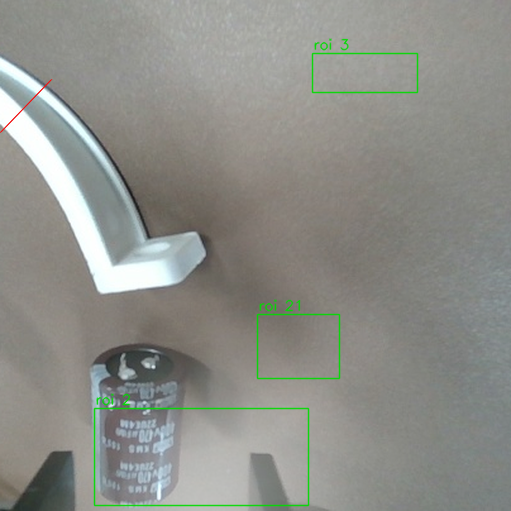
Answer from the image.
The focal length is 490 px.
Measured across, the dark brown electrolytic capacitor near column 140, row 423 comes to 1.1in.
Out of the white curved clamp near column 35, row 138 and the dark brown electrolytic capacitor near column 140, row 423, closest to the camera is the white curved clamp.
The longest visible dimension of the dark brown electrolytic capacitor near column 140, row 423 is 2.1in.
